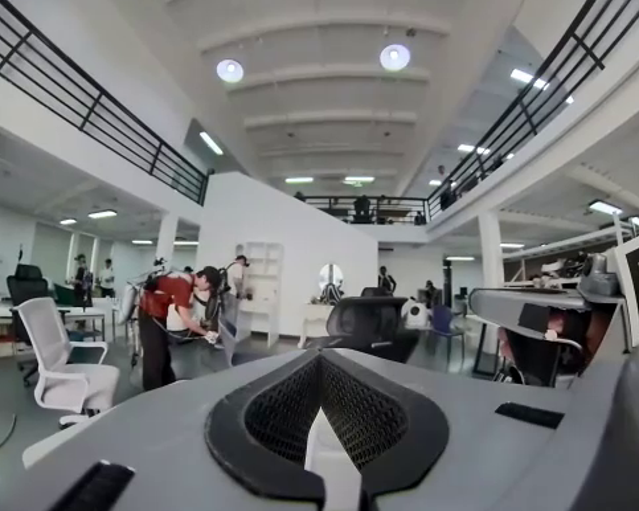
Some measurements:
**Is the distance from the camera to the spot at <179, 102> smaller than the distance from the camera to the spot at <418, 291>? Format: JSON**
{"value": true}

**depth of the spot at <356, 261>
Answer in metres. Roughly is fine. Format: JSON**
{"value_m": 3.8}

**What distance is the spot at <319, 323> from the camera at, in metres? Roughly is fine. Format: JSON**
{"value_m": 3.5}

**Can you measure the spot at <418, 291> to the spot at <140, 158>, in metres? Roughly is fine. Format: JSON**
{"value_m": 7.5}

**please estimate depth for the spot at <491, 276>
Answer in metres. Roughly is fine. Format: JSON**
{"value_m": 2.6}

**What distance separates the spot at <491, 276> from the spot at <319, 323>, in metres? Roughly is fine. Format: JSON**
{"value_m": 3.0}

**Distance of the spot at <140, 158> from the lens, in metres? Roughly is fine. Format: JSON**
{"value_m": 2.5}

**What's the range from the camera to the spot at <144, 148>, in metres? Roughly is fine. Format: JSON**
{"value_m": 2.6}

